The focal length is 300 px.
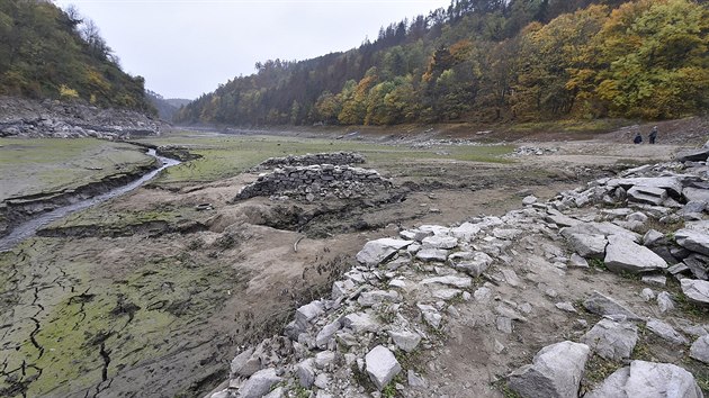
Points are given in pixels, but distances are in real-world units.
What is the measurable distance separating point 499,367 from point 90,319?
673 cm

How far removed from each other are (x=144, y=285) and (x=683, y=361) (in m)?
8.60

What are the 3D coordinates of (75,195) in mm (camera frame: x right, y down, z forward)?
(-12309, -174, 13266)

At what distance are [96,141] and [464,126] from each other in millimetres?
46081

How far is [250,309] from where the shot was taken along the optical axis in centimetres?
554

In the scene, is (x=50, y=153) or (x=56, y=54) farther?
(x=56, y=54)

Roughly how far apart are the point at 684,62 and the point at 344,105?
5602 cm

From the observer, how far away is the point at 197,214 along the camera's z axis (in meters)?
10.9

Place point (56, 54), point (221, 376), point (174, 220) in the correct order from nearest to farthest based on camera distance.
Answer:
1. point (221, 376)
2. point (174, 220)
3. point (56, 54)

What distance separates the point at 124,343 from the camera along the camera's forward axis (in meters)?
4.89

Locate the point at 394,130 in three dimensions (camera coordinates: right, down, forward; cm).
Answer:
(739, -1260, 5553)

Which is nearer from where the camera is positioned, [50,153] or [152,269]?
[152,269]

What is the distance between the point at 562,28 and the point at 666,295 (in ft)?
162

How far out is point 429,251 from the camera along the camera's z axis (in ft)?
16.2

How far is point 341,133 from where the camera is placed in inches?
2662

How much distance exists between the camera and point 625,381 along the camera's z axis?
2.63 m

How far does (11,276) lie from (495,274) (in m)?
10.4

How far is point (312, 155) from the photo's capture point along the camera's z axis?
19.7 metres

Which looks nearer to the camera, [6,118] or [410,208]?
[410,208]

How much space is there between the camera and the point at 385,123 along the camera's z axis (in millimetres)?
60281

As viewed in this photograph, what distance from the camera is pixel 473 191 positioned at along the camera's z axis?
1223 cm

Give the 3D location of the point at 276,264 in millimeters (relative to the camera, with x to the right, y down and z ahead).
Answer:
(-1841, 1550, 7066)

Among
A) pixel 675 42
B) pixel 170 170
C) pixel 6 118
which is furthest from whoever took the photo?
pixel 6 118
